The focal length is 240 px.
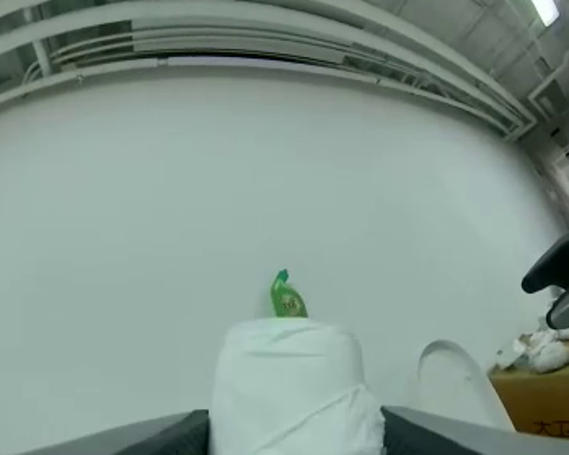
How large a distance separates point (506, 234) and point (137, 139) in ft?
7.374

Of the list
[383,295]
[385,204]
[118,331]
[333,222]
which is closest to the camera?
[118,331]

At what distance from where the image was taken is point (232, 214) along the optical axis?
2.748ft

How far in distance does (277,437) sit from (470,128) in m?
3.253

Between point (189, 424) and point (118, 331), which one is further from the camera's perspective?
point (118, 331)

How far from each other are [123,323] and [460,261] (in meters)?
1.436

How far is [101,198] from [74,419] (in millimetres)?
685

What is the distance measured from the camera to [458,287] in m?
0.986

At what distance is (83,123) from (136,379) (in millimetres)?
1077

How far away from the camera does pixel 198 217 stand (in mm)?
797

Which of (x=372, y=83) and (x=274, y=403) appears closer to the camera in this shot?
(x=274, y=403)

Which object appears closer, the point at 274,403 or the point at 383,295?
the point at 274,403

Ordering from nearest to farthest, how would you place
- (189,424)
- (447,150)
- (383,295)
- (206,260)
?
(189,424) < (206,260) < (383,295) < (447,150)

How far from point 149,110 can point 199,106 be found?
228mm

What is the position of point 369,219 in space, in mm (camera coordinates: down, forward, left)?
(-42, 1013, -353)

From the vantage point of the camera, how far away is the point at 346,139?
128.4 cm

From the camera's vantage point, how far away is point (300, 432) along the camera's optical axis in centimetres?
5.6

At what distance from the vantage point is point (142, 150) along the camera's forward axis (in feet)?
2.935

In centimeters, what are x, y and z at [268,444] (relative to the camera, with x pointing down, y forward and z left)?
(6.3, 5.4, 0.5)

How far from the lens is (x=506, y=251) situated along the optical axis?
1313 millimetres

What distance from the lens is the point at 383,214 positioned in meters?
1.059

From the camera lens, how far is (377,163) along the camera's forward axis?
1.251m

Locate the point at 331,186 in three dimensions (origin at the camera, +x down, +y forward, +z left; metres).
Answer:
(-0.175, 1.048, -0.197)
